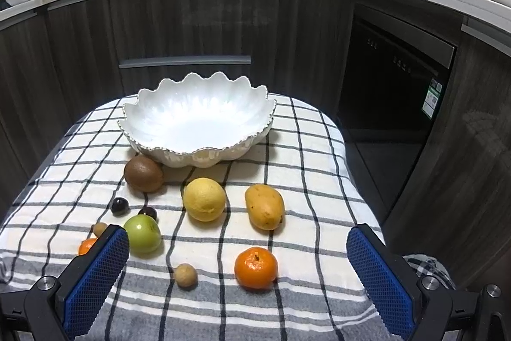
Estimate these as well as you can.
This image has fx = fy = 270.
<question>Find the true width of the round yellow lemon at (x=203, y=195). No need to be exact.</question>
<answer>Somewhere near 5 cm.</answer>
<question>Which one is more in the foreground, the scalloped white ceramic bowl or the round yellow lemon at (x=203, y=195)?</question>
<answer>That's the round yellow lemon.</answer>
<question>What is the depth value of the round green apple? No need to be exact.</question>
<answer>About 28 cm.</answer>
